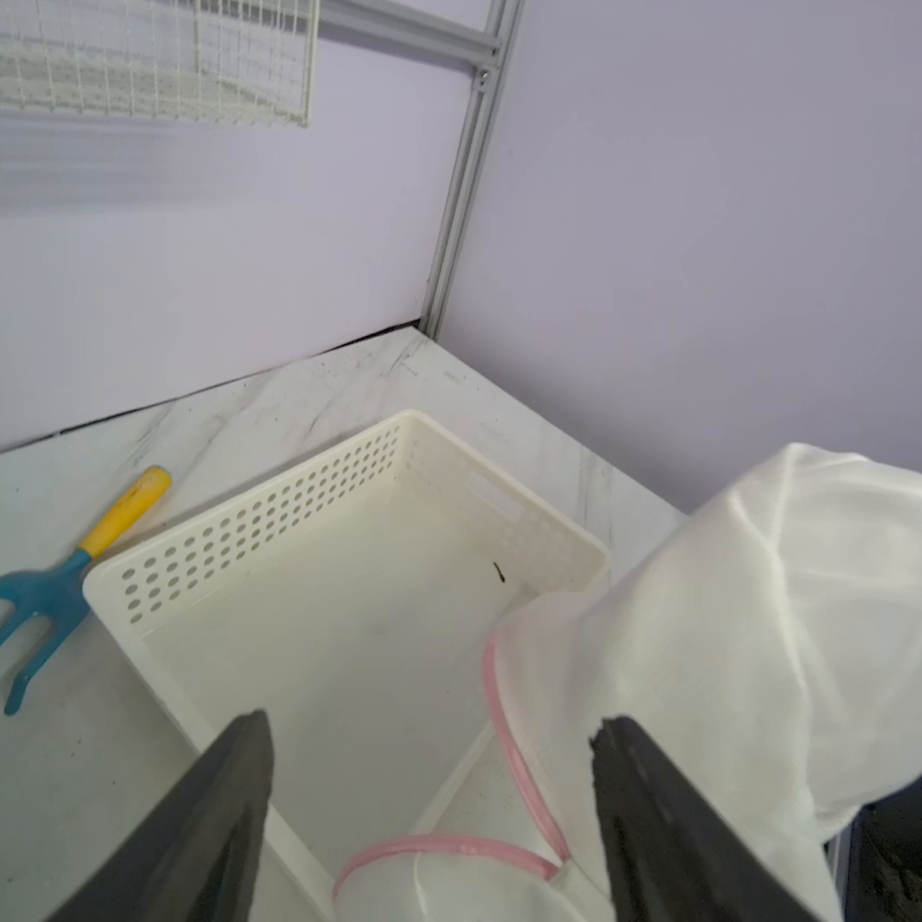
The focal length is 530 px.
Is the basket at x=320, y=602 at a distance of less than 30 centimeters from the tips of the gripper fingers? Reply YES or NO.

NO

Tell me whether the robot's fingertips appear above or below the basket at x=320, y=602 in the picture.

below

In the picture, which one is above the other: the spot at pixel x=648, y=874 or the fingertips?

the fingertips

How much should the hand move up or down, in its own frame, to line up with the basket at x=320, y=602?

23.2 centimeters down

